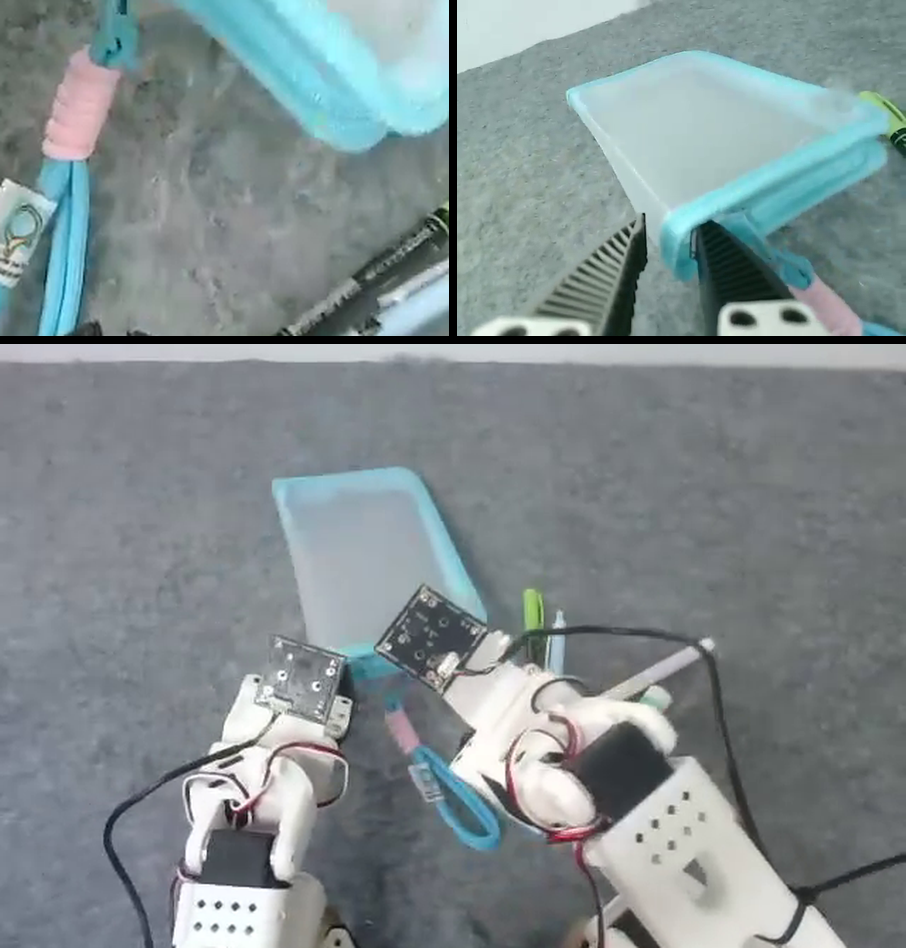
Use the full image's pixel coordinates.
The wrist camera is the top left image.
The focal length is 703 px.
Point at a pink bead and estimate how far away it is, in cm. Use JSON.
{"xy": [80, 104], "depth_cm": 21.5}
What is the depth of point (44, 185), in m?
0.23
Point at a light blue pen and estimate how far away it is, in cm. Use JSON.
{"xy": [393, 316], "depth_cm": 23.7}
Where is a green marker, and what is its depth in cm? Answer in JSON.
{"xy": [387, 272], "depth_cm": 23.7}
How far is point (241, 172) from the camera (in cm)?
23.9
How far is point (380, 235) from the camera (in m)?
0.24
